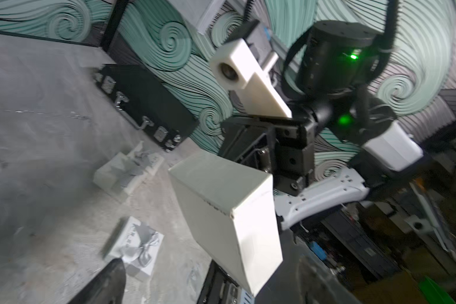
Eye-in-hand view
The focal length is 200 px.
* **end effector to the lid seen at (137, 246) axial:** 16.6 centimetres
* **in-plane offset from the gripper's centerline to the box seen at (226, 215):** right by 0.8 centimetres; up by 1.3 centimetres
* **the lid seen at (137, 246) left/right of gripper:** left
* **tool tip to the box seen at (226, 215) along axis:** 1.6 centimetres
